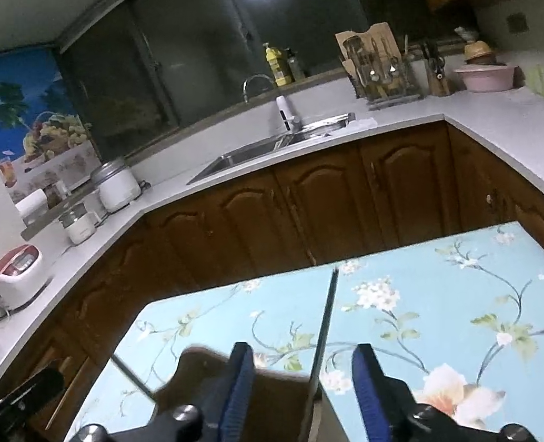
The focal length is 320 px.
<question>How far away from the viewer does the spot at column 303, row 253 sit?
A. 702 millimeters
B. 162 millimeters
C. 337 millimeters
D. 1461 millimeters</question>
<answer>D</answer>
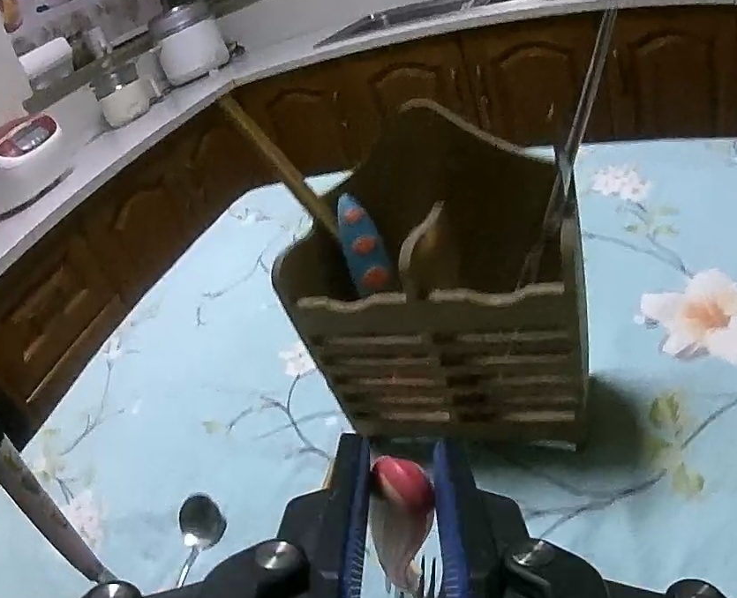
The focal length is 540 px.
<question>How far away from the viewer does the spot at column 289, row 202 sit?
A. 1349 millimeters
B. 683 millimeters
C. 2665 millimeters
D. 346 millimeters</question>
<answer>B</answer>
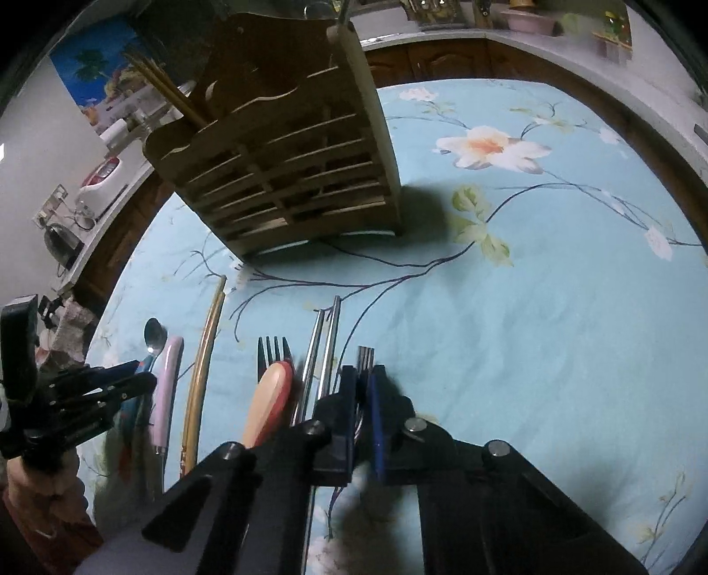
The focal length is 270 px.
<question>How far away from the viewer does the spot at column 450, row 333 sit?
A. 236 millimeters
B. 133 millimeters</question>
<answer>B</answer>
